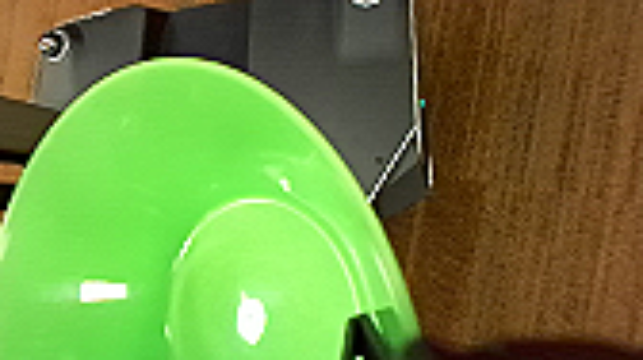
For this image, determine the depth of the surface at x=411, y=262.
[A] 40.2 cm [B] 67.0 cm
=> [B]
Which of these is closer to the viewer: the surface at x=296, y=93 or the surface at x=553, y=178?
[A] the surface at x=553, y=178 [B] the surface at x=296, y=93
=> [B]
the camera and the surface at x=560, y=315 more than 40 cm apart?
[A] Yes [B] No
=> [A]
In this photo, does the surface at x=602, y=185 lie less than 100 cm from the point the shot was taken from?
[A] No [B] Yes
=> [B]
